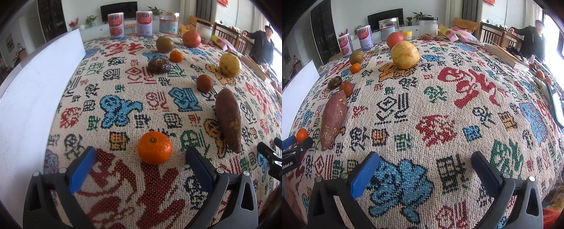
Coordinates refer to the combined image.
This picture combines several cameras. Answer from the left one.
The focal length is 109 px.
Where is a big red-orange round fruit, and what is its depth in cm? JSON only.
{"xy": [191, 38], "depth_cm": 25.7}
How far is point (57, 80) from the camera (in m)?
0.15
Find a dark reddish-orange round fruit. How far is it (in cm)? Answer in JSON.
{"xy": [205, 83], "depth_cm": 14.6}
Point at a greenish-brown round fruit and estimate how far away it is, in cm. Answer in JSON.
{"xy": [165, 44], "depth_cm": 22.2}
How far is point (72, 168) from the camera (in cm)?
6.7
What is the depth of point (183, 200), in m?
0.08
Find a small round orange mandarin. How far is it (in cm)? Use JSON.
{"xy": [154, 147], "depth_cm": 8.9}
